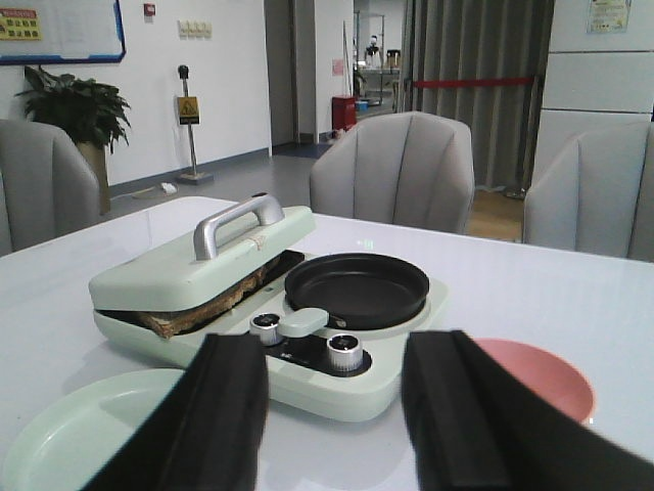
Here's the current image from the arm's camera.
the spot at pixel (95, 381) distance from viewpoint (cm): 53.9
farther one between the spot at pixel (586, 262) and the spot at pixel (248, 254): spot at pixel (586, 262)
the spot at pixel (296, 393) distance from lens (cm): 44.0
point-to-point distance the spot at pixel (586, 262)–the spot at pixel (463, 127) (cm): 65.4
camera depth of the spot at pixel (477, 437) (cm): 7.2
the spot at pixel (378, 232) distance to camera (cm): 96.3
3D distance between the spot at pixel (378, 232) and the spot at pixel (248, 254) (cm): 45.9
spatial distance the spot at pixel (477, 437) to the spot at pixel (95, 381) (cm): 55.2
